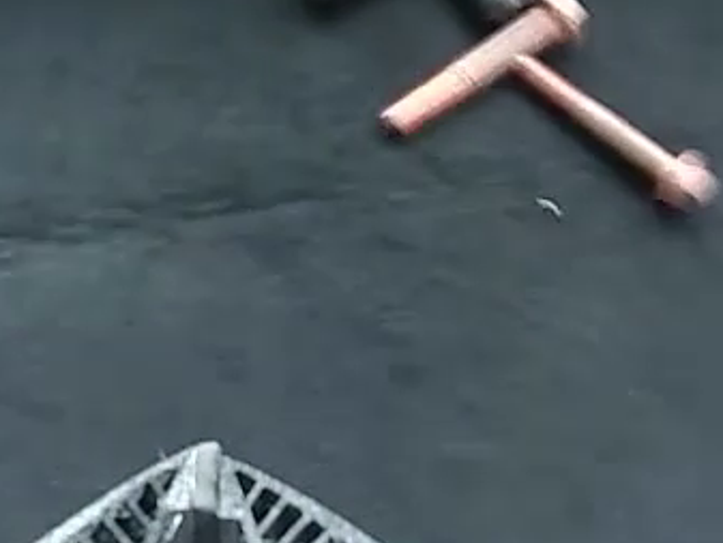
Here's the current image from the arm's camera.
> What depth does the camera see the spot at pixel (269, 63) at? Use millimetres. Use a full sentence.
The distance from the camera to the spot at pixel (269, 63) is 321 mm.
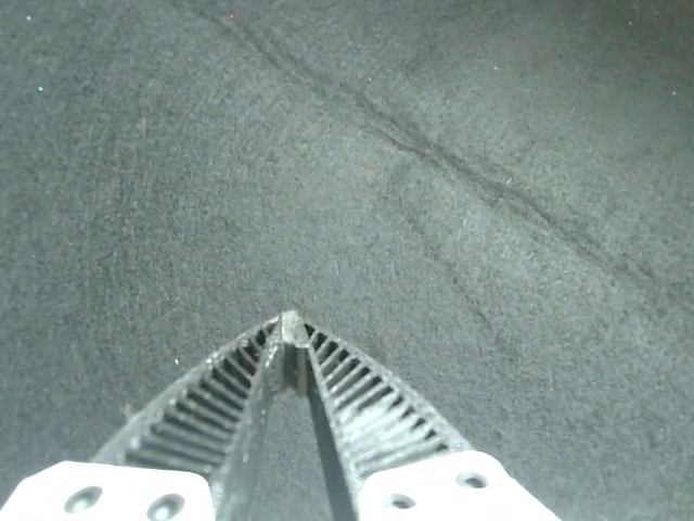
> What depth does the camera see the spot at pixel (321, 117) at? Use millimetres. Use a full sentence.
The distance from the camera to the spot at pixel (321, 117) is 188 mm.
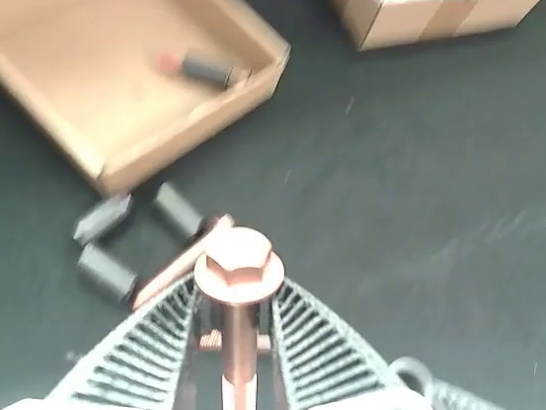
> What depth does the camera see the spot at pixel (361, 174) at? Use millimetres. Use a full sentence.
The distance from the camera to the spot at pixel (361, 174) is 322 mm.
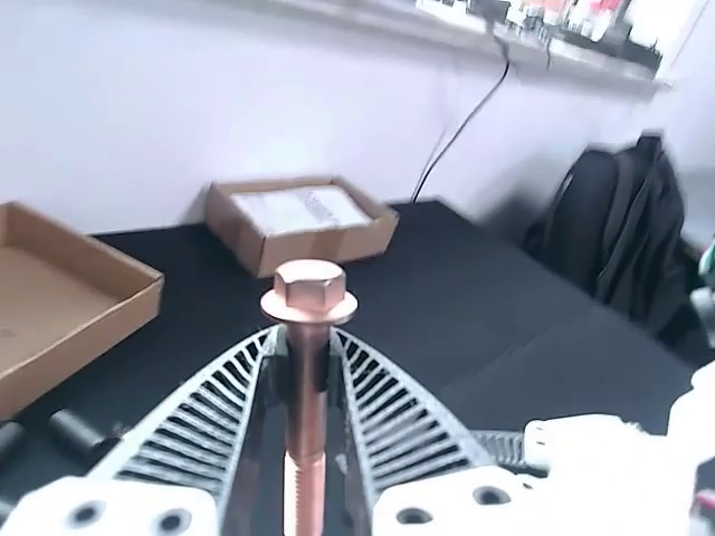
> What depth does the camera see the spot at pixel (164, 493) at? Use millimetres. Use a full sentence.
The distance from the camera to the spot at pixel (164, 493) is 74 mm.
